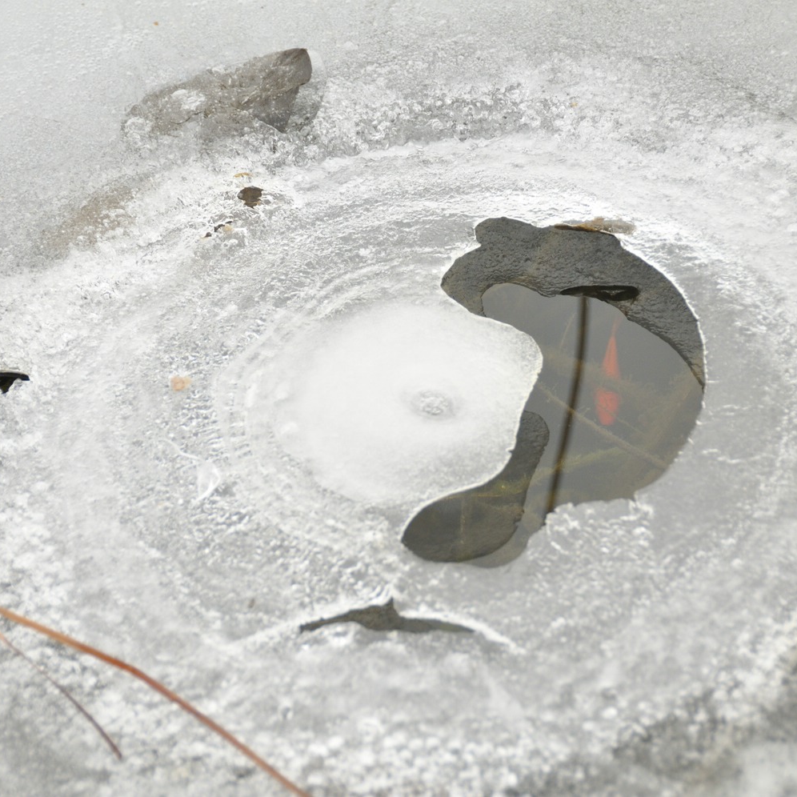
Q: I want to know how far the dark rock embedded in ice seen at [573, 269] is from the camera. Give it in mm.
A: 763 mm
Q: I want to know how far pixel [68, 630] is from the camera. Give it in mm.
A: 611 mm
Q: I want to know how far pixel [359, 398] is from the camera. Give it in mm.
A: 707 mm
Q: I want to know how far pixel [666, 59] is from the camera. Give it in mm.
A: 883 mm
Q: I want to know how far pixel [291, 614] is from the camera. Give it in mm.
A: 614 mm
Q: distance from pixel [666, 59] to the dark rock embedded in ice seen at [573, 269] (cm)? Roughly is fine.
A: 24 cm
